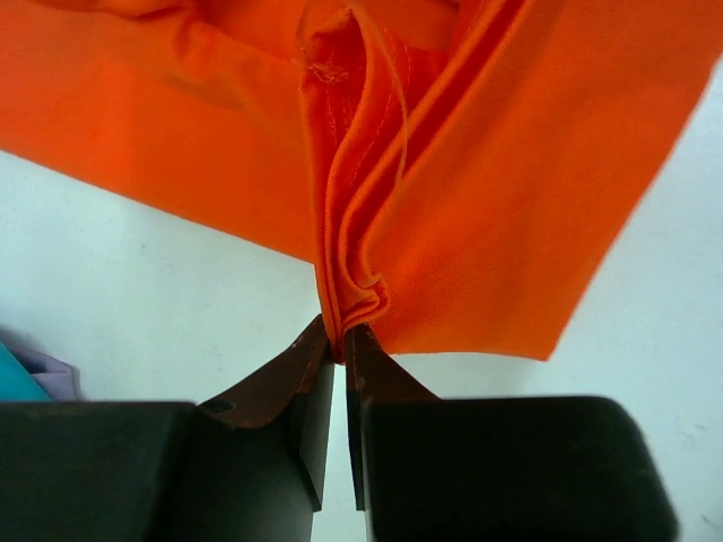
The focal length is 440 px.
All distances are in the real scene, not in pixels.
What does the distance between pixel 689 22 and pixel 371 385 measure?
0.183 meters

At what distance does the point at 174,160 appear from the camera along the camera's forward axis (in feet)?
0.729

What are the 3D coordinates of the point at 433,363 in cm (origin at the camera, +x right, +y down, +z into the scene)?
(4.5, 4.8, 24.6)

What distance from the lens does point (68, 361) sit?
0.302 meters

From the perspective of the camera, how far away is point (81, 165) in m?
0.238

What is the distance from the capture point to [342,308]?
14.1 cm

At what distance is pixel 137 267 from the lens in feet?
0.854

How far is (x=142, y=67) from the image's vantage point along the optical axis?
0.211 metres

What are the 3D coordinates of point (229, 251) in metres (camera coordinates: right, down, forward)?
(-0.068, -0.014, 0.244)

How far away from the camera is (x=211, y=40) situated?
0.197 metres

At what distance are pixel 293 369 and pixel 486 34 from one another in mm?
136

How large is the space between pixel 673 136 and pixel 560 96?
0.053 meters

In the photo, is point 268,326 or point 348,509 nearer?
point 268,326

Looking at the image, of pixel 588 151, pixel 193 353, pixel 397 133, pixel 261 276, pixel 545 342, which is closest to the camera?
pixel 397 133

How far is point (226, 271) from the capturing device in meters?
0.249

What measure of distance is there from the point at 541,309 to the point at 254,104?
0.162m

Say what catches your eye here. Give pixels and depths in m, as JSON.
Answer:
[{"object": "orange hem", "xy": [356, 294], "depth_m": 0.141}]

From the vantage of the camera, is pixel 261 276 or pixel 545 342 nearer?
pixel 545 342
